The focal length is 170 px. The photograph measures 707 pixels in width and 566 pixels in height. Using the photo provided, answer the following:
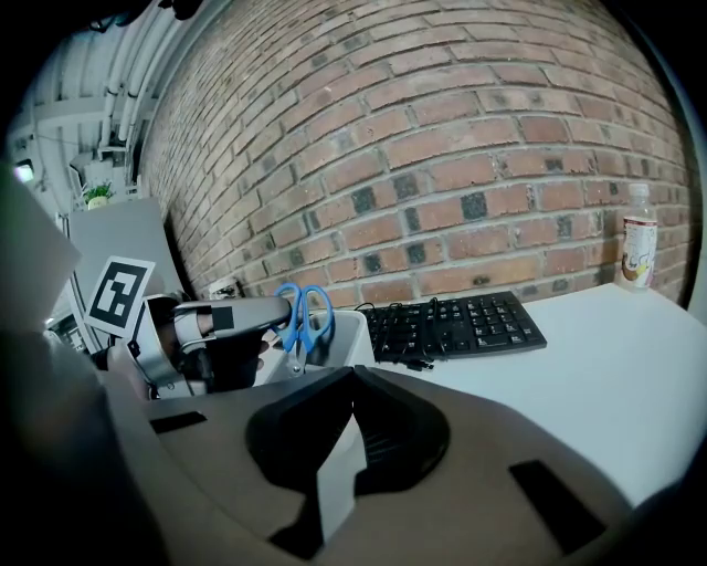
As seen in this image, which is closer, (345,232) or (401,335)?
(401,335)

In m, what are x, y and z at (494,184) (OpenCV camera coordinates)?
(0.218, -0.156, 0.191)

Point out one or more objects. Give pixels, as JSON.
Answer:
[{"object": "blue scissors", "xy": [303, 312]}]

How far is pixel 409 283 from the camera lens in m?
0.30

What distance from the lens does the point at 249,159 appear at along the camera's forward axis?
0.32m

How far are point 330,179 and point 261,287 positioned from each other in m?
0.36

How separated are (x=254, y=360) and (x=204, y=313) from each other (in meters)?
0.08

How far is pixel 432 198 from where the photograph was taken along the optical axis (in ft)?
0.78

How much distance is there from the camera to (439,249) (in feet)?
0.86

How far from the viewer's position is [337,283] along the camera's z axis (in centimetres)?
35.8

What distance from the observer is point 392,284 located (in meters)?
0.31

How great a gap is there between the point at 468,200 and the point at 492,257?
0.10m

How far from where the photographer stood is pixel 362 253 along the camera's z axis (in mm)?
313

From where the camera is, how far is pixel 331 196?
0.29 meters

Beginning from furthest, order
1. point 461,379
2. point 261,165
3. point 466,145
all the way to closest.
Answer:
1. point 261,165
2. point 466,145
3. point 461,379

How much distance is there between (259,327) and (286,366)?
63 mm

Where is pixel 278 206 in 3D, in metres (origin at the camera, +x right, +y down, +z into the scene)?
(-0.170, -0.176, 0.339)

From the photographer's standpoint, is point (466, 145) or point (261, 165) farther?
point (261, 165)
